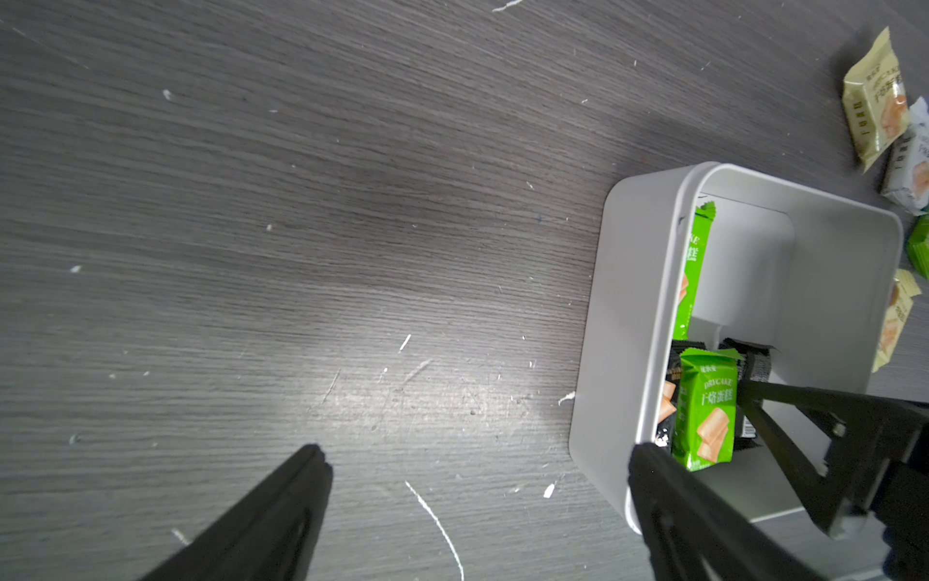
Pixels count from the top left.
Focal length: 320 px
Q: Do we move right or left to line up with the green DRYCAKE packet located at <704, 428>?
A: right
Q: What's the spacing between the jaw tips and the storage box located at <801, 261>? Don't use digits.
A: thirty-one centimetres
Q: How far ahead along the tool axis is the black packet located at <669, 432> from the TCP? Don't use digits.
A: seven centimetres
